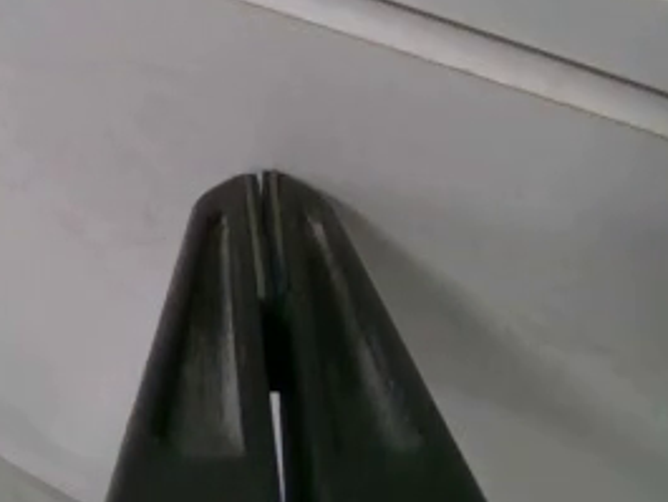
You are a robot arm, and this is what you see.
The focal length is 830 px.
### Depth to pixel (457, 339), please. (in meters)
0.161

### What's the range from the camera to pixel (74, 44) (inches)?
5.2

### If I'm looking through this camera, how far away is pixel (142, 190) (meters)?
0.163

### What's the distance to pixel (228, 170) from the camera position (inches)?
5.7

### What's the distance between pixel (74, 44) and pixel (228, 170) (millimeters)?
34

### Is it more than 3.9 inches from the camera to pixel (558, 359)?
Yes.

